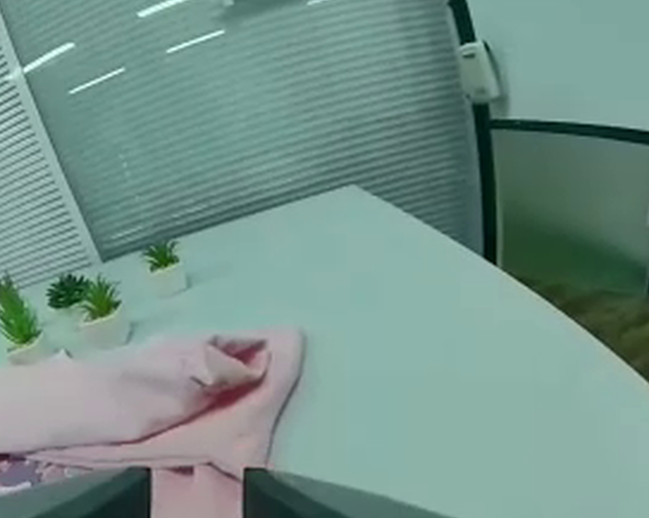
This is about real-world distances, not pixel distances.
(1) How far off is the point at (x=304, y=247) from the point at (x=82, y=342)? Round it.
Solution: around 36 cm
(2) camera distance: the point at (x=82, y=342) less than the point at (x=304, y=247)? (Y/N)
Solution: Y
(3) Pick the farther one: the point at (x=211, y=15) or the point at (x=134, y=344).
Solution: the point at (x=211, y=15)
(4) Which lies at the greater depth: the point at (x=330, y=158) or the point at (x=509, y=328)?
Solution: the point at (x=330, y=158)
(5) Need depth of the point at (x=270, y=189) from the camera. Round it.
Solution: around 91 cm
